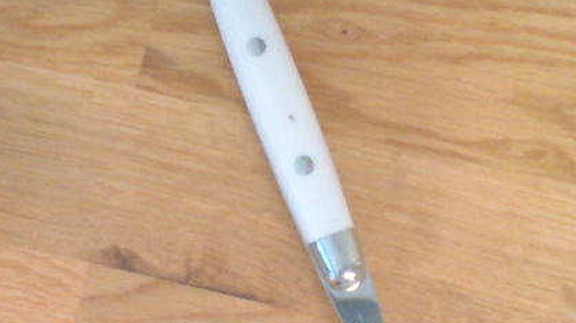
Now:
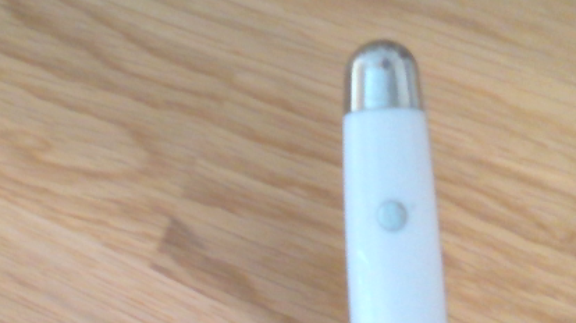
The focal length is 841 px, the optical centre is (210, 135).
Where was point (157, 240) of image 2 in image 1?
[138, 66]
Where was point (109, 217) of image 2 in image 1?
[95, 57]
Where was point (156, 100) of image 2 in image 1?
out of view
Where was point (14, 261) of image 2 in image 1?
[27, 104]
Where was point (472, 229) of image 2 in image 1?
[380, 6]
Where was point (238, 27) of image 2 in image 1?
out of view
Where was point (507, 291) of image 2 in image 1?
[416, 47]
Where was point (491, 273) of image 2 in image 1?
[401, 36]
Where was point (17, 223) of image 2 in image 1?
[24, 76]
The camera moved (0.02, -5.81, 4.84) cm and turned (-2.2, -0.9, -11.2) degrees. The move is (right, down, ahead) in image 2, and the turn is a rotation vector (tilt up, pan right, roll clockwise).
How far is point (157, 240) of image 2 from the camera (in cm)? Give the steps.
Match in image 1: (138, 66)
Lens distortion: small
With the camera's turn undone = (138, 66) rotated by (2.2, 0.9, 11.2) degrees = (169, 22)
Parallax in y = 22 - 240 = -218 px
Pixels from centre = 22 - 135 = -113 px
Depth = (focal length × move down - pixels from centre × move ahead) / parallax = (841 × (-5.81) - (-113) × 4.84) / (-218) = (-4886.21 - (-546.92)) / (-218) = -4339.29 / (-218) = 19.9 cm
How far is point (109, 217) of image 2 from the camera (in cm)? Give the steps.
Match in image 1: (95, 57)
Lens distortion: small
With the camera's turn undone = (95, 57) rotated by (2.2, 0.9, 11.2) degrees = (128, 5)
Parallax in y = 5 - 217 = -212 px
Pixels from centre = 5 - 135 = -130 px
Depth = (focal length × move down - pixels from centre × move ahead) / parallax = (841 × (-5.81) - (-130) × 4.84) / (-212) = (-4886.21 - (-629.2)) / (-212) = -4257.01 / (-212) = 20.1 cm
